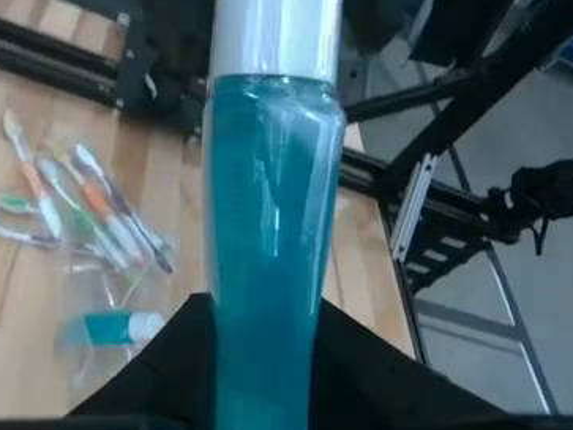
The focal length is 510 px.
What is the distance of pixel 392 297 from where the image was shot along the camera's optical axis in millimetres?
692

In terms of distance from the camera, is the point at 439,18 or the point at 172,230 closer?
the point at 172,230

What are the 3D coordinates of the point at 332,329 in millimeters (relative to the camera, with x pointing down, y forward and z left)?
(19, 87, -7)

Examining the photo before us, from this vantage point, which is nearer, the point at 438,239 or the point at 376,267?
the point at 376,267

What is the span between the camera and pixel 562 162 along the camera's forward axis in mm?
842

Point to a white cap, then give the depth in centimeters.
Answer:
(280, 5), 8.1 centimeters

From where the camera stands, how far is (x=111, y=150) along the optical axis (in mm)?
588

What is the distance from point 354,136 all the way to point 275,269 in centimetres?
81.0

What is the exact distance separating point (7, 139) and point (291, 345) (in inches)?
21.18

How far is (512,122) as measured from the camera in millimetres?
3603

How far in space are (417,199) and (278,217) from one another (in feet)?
2.278

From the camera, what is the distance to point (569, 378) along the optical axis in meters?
2.193

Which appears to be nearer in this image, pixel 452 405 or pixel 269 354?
pixel 452 405

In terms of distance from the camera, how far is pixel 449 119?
0.708 m

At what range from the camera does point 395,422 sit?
5.9cm

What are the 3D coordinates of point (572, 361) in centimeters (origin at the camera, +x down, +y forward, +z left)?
(60.3, 228.0, -116.0)

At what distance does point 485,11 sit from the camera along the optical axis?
2.305 meters

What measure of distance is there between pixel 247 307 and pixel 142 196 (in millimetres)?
513
